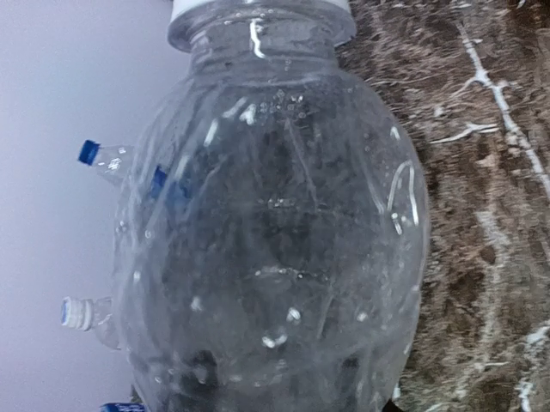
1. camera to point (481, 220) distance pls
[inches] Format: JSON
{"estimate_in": 8.0}
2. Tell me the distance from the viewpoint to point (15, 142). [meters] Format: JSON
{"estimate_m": 0.412}
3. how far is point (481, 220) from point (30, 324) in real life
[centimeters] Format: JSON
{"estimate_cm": 69.6}
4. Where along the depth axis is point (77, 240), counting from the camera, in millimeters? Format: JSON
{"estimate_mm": 496}
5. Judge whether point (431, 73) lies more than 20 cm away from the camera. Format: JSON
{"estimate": true}
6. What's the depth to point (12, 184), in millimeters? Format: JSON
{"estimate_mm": 407}
